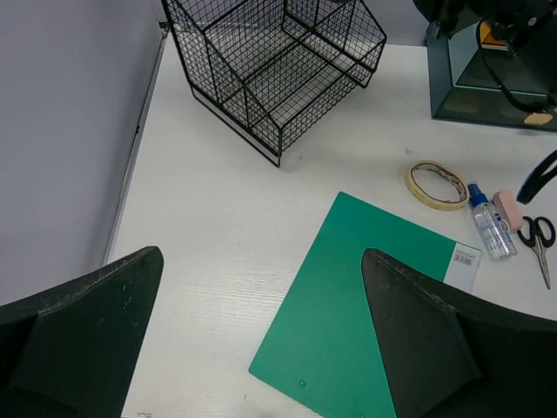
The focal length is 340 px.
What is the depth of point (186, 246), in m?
0.537
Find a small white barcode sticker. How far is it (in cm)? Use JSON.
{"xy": [466, 256], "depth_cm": 51.9}
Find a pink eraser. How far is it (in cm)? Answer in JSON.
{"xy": [506, 210], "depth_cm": 51.9}
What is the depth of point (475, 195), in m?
0.547
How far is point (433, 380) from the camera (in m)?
0.083
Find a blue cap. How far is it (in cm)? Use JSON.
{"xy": [477, 196], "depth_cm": 54.5}
